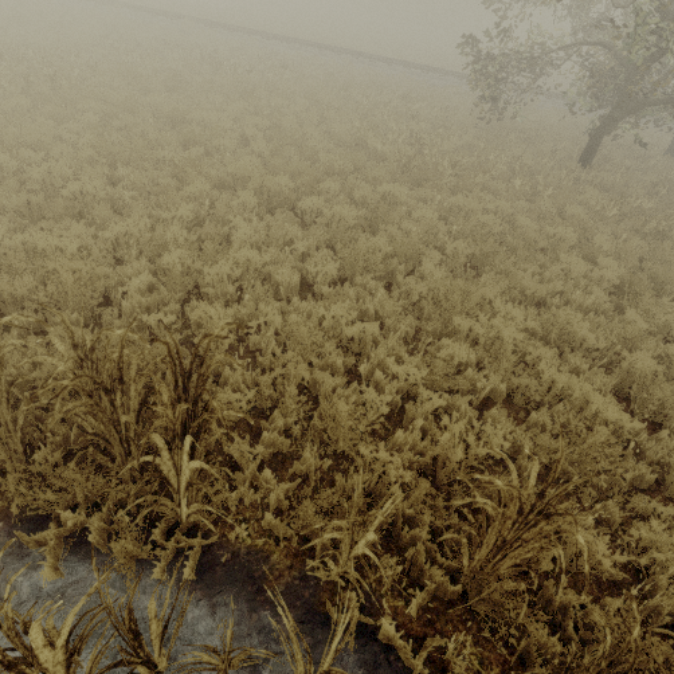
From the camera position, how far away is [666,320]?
24.9 ft

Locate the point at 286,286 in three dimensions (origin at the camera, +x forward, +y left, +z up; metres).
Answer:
(6.43, 0.77, 0.78)

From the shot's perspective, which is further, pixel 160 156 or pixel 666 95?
pixel 666 95

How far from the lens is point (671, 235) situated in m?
11.1

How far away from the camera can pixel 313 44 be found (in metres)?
25.1

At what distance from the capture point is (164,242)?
6.79 metres

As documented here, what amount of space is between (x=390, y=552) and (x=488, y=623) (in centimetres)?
91

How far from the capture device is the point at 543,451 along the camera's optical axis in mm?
4840

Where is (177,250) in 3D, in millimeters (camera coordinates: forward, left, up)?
(5995, 2274, 1251)

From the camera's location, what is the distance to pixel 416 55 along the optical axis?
111ft

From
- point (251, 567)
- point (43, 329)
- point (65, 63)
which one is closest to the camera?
point (251, 567)

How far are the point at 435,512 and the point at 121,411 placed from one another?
297cm

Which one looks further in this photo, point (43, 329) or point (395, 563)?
point (43, 329)

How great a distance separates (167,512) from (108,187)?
637cm

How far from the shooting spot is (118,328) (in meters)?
5.36

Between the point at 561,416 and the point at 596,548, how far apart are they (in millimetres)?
1435

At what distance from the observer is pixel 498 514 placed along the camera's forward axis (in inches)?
125

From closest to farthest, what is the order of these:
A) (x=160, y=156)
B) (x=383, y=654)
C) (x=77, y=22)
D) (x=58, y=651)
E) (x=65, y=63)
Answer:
1. (x=58, y=651)
2. (x=383, y=654)
3. (x=160, y=156)
4. (x=65, y=63)
5. (x=77, y=22)

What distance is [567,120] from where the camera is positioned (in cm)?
2055

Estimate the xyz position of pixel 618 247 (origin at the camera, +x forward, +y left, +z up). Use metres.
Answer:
(9.45, -6.17, 2.00)

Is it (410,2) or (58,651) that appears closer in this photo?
(58,651)

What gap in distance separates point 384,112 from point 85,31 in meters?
15.0

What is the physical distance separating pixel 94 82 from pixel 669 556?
16.7 metres
